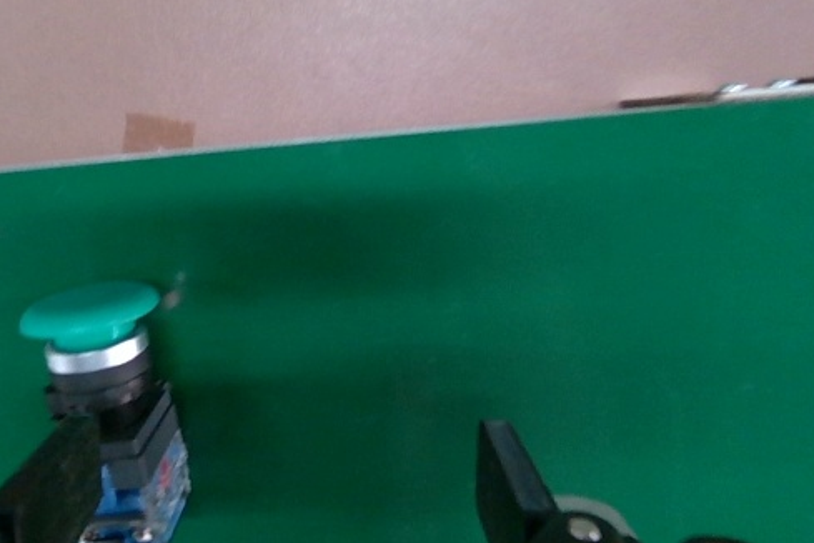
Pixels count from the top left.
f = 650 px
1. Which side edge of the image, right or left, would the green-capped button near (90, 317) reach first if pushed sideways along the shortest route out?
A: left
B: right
A
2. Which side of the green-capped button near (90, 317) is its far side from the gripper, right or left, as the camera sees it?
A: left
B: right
A
